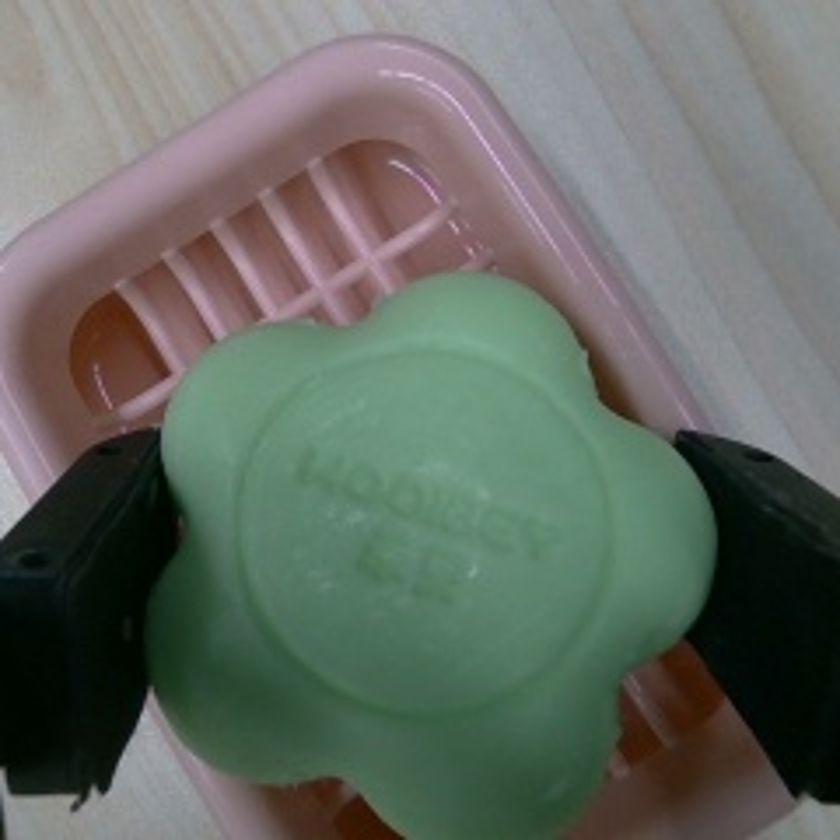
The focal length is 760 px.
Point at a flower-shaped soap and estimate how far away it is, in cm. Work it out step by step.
Position in the image: (442, 565)
Endpoints: (188, 532), (707, 577)
Span in the image = √((707 − 188)² + (577 − 532)²) = 521 px
Physical span ≈ 5.2 cm
Depth = focal length × physical span / span in the image = 760 × 5.2 / 521 = 7.6 cm
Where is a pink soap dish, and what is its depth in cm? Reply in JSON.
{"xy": [358, 183], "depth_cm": 11.5}
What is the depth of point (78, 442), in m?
0.109
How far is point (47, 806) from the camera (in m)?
0.135
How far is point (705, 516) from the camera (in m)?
0.078
